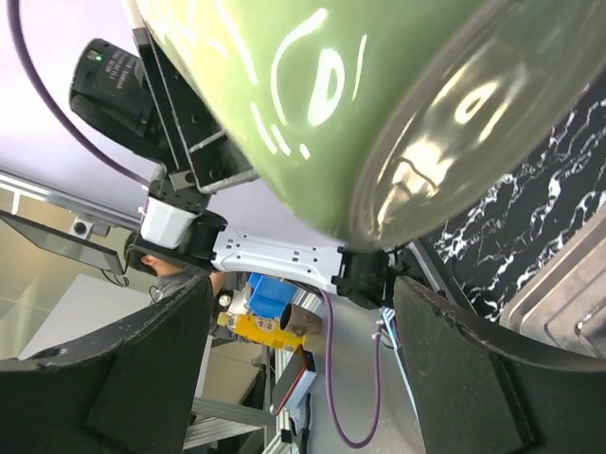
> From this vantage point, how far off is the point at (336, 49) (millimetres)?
Approx. 70 millimetres
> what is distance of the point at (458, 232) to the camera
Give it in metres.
Approx. 0.565 metres
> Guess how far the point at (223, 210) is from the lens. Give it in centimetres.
Approx. 86.1 centimetres
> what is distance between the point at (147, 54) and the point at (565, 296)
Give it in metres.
Approx. 0.429 metres
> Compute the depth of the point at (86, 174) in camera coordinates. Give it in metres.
Approx. 0.765 metres
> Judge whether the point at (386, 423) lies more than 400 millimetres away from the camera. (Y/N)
Y
